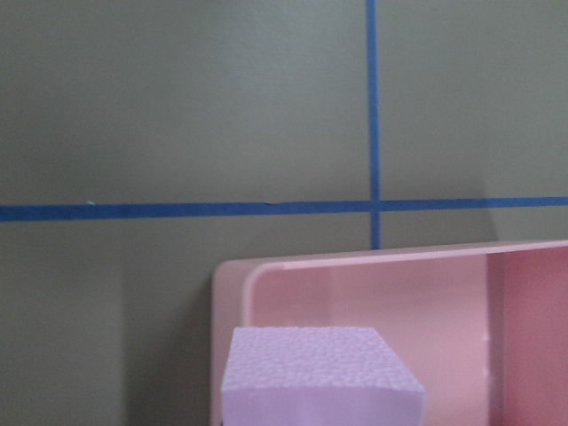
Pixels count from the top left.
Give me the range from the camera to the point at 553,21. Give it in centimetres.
~45.4 cm.
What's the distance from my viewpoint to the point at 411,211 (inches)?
~14.9 in.
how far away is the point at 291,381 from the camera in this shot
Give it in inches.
~4.1 in.
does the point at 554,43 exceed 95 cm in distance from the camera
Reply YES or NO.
NO.
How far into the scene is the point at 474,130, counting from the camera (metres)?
~0.408 m.
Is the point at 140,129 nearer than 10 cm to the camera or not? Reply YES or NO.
NO.
